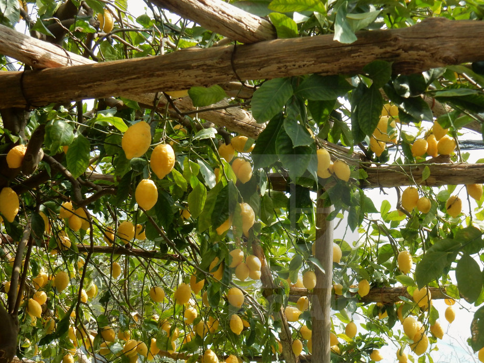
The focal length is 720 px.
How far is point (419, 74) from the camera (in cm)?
158.9
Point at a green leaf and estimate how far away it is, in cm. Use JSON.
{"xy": [322, 87], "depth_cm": 157.6}
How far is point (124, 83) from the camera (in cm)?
177.7
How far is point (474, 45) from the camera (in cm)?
147.0
